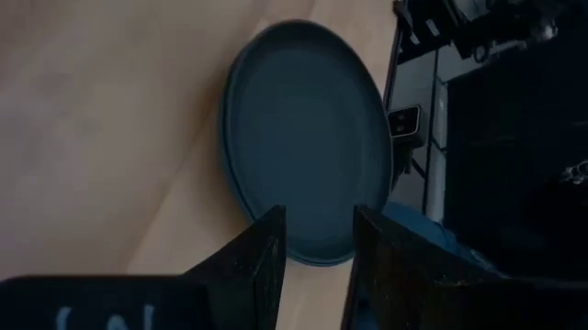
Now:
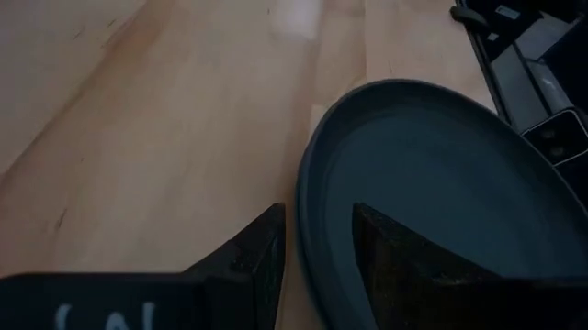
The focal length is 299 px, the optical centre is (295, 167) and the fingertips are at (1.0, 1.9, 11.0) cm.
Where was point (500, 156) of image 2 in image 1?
[365, 117]
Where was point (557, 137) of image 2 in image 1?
[404, 120]
